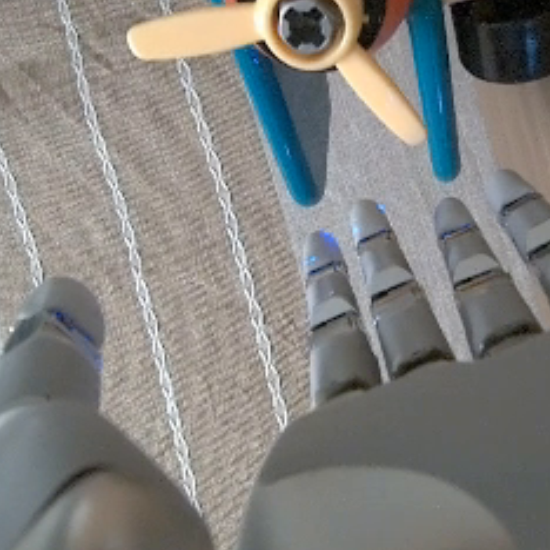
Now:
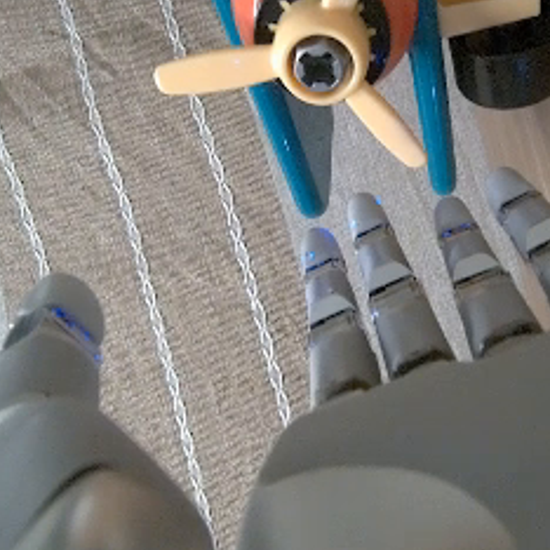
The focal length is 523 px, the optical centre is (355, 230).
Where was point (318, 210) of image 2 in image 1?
[312, 197]
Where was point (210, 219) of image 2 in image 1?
[206, 216]
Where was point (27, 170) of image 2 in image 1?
[20, 165]
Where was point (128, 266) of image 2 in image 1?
[122, 265]
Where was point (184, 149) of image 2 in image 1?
[180, 143]
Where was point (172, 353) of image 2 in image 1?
[167, 356]
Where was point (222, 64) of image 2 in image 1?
[203, 24]
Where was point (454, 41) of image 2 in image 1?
[457, 8]
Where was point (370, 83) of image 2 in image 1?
[363, 47]
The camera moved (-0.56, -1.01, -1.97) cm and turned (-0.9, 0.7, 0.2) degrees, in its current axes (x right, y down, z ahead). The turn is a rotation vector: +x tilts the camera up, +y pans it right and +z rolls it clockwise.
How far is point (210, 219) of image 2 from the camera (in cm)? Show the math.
Match in image 1: (206, 216)
Lens distortion: small
Corrected for the turn = (206, 216) rotated by (0.9, -0.7, -0.2) degrees = (199, 208)
Disparity in x = 199 - 210 = -11 px
Pixels from centre = 199 - 355 = -156 px
Depth = (focal length * move right - pixels from centre * move ahead) / disparity = (523 * (-0.56) - (-156) * (-1.97)) / (-11) = (-292.88 - 307.32) / (-11) = -600.2 / (-11) = 54.6 cm
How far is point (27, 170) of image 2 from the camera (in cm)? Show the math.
Match in image 1: (20, 165)
Lens distortion: small
Corrected for the turn = (20, 165) rotated by (0.9, -0.7, -0.2) degrees = (10, 157)
Disparity in x = 10 - 27 = -17 px
Pixels from centre = 10 - 355 = -345 px
Depth = (focal length * move right - pixels from centre * move ahead) / disparity = (523 * (-0.56) - (-345) * (-1.97)) / (-17) = (-292.88 - 679.65) / (-17) = -972.53 / (-17) = 57.2 cm
